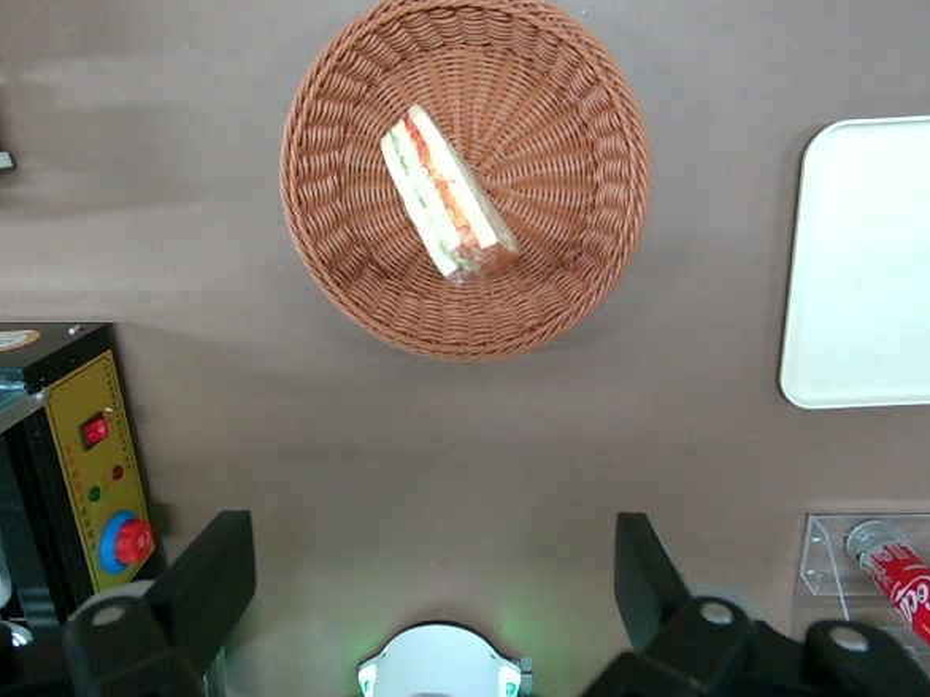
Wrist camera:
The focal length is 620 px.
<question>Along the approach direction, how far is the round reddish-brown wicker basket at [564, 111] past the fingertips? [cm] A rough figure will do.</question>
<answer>About 37 cm, forward only.</answer>
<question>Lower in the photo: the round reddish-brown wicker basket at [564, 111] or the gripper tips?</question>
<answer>The gripper tips are lower in the photo.</answer>
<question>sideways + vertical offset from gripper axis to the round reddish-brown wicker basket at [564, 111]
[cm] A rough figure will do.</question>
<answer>Aligning the claw with the round reddish-brown wicker basket at [564, 111] in the tool frame takes 8 cm right and 17 cm up.</answer>
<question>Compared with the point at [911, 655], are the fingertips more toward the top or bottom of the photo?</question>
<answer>The fingertips are nearer the top of the photo than the point at [911, 655].</answer>
